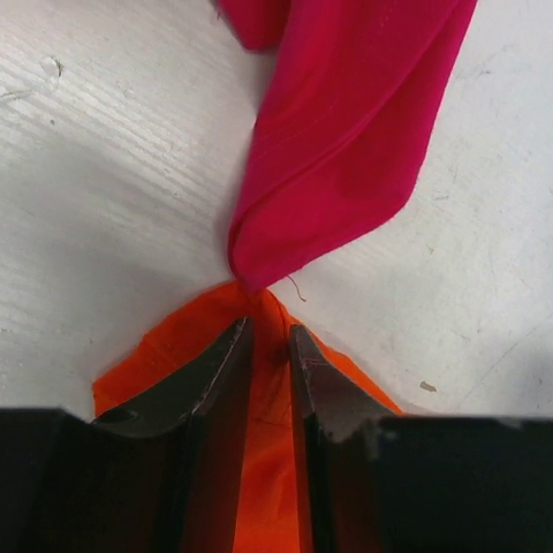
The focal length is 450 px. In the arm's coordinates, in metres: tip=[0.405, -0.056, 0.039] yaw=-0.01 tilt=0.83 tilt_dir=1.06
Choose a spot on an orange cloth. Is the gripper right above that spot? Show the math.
Orange cloth: at (267, 504)
Going straight down, the gripper lands at: (257, 325)
Offset right in the picture ≈ 0.004 m
Offset up in the picture ≈ -0.073 m
Picture right, in the arm's axes = (cos(yaw), sin(yaw)) = (cos(-0.01), sin(-0.01)) = (1.000, -0.010)
Picture up, in the arm's axes = (-sin(yaw), cos(yaw)) = (0.010, 1.000)
Move = offset right × picture right + offset up × picture up = 0.004 × (1.000, -0.010) + (-0.073) × (0.010, 1.000) = (0.003, -0.073) m
New position = tip + move = (0.405, -0.056) + (0.003, -0.073) = (0.408, -0.129) m
Distance to move = √(0.003² + (-0.073)²) = 0.073 m
Lined up (within 0.02 m)? 0.073 ≥ 0.02, so no
